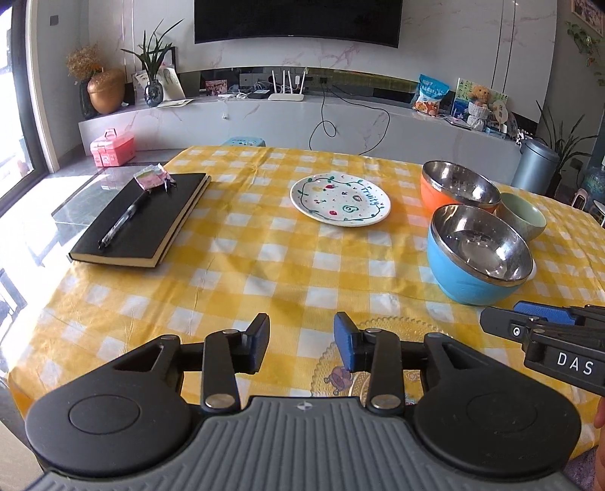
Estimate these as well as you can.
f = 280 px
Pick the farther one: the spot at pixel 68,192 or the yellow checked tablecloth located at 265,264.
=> That would be the spot at pixel 68,192.
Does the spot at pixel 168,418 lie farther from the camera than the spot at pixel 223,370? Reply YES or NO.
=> NO.
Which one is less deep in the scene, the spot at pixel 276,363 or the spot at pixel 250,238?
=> Should be the spot at pixel 276,363.
